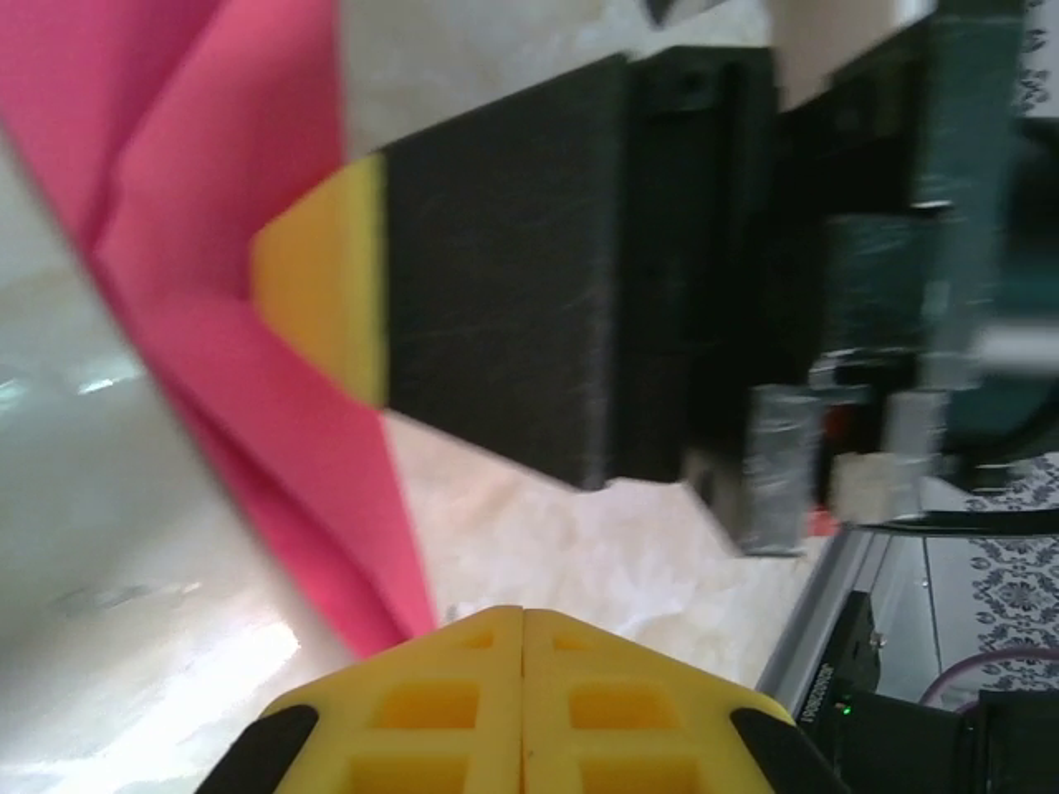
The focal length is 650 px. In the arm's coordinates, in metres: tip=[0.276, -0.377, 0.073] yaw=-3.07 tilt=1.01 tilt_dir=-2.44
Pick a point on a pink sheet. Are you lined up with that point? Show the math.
Pink sheet: at (171, 123)
Where the gripper would land if lowered straight down: (302, 586)
Error right in the image ≈ -0.029 m
Error up in the image ≈ 0.082 m
Image right, in the arm's axes = (cos(yaw), sin(yaw)) = (cos(-3.07), sin(-3.07)) = (-0.997, -0.072)
Image up, in the arm's axes = (-sin(yaw), cos(yaw)) = (0.072, -0.997)
Move = error right · image right + error up · image up = -0.029 · (-0.997, -0.072) + 0.082 · (0.072, -0.997) = (0.035, -0.080) m
Target = tip + move = (0.276, -0.377) + (0.035, -0.080) = (0.311, -0.457) m
Distance to move = √(0.035² + (-0.080)²) = 0.087 m
Lined up (within 0.02 m)? 0.087 ≥ 0.02, so no
